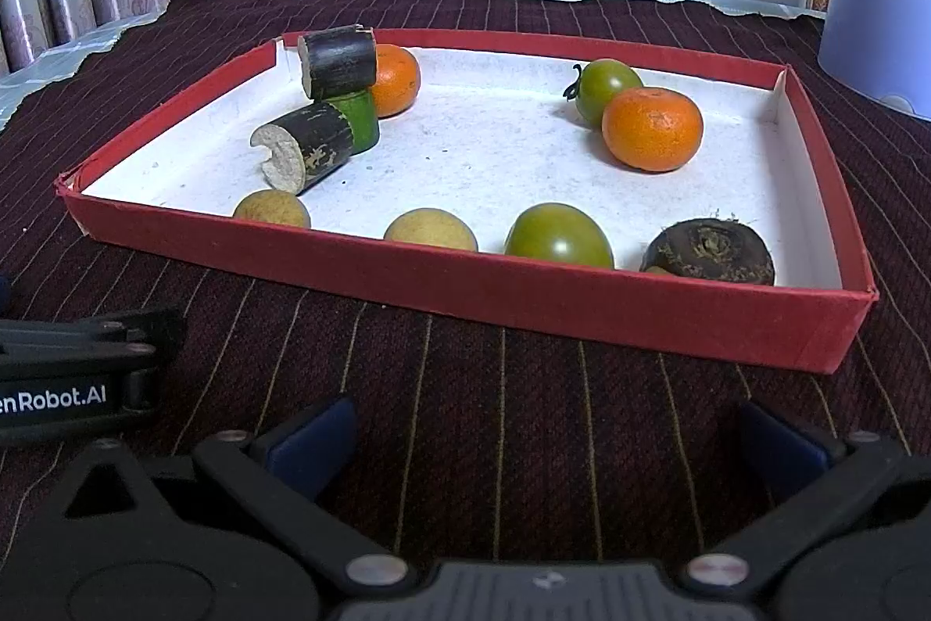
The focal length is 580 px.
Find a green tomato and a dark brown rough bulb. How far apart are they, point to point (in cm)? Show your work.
Green tomato: at (555, 232), depth ≈ 17.0 cm
Dark brown rough bulb: at (703, 249), depth ≈ 17.5 cm
Offset in the image plane ≈ 4.6 cm
Depth offset = 17.5 - 17.0 = 0.5 cm
Distance = √(offset in the image plane² + depth offset²) = √(4.6² + 0.5²) = 4.6 cm
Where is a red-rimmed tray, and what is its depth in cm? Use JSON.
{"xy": [807, 324], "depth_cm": 15.2}
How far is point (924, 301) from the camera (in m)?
0.19
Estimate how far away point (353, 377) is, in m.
0.17
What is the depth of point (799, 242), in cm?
21.3
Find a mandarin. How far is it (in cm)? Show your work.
Location: (650, 126)
Edges: (602, 129), (703, 129)
Size in pixels = 703 - 602 = 101 px
Real size ≈ 4.4 cm
Depth = focal length · real size / size in pixels = 580 · 4.4 / 101 = 25.3 cm
